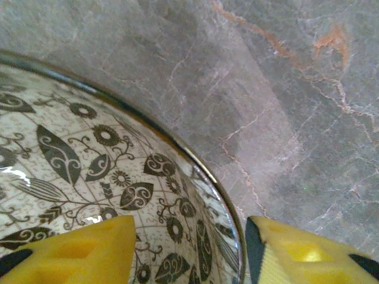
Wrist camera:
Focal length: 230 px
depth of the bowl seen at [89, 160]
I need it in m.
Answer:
0.101 m
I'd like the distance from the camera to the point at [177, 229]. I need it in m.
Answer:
0.114 m
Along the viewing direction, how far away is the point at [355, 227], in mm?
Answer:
142 mm
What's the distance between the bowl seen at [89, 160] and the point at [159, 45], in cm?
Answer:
5.7 cm
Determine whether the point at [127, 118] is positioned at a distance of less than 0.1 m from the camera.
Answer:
Yep
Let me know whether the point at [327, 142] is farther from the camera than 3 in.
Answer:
Yep
